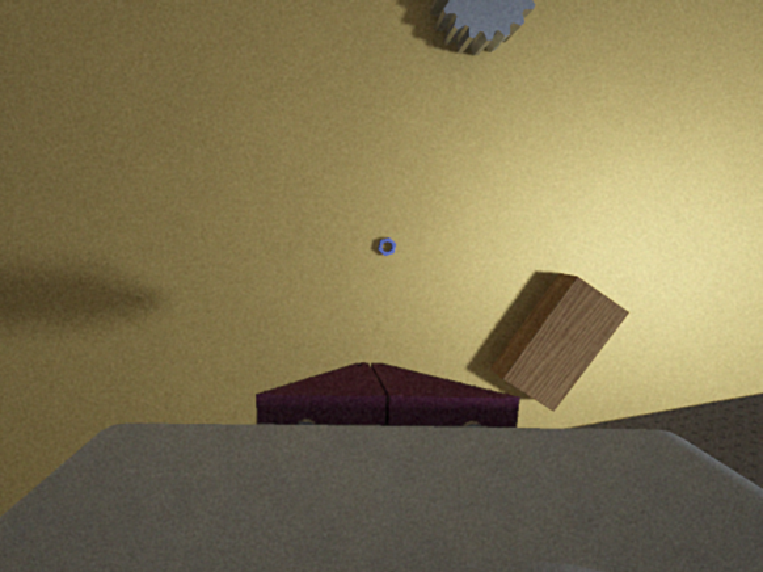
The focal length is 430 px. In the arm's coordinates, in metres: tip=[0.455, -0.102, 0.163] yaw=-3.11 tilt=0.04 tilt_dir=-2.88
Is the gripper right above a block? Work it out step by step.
Block: at (559, 340)
Going straight down, the gripper lands at: (351, 309)
Gap right in the image ≈ 0.125 m
Gap up in the image ≈ -0.014 m
Image right, in the arm's axes = (cos(yaw), sin(yaw)) = (cos(-3.11), sin(-3.11)) = (-1.000, -0.032)
Image up, in the arm's axes = (-sin(yaw), cos(yaw)) = (0.032, -1.000)
Move = gap right · image right + gap up · image up = 0.125 · (-1.000, -0.032) + (-0.014) · (0.032, -1.000) = (-0.125, 0.010) m
New position = tip + move = (0.455, -0.102) + (-0.125, 0.010) = (0.330, -0.092) m
Length of the move = √((-0.125)² + 0.010²) = 0.125 m
Lined up (within 0.02 m)? 0.125 ≥ 0.02, so no
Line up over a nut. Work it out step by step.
Nut: at (392, 248)
Going straight down, the gripper lands at: (351, 309)
Gap right in the image ≈ 0.024 m
Gap up in the image ≈ 0.038 m
Image right, in the arm's axes = (cos(yaw), sin(yaw)) = (cos(-3.11), sin(-3.11)) = (-1.000, -0.032)
Image up, in the arm's axes = (-sin(yaw), cos(yaw)) = (0.032, -1.000)
Move = gap right · image right + gap up · image up = 0.024 · (-1.000, -0.032) + 0.038 · (0.032, -1.000) = (-0.023, -0.039) m
New position = tip + move = (0.455, -0.102) + (-0.023, -0.039) = (0.432, -0.141) m
Length of the move = √((-0.023)² + (-0.039)²) = 0.045 m
Lined up already (within 0.02 m)? 0.045 ≥ 0.02, so no
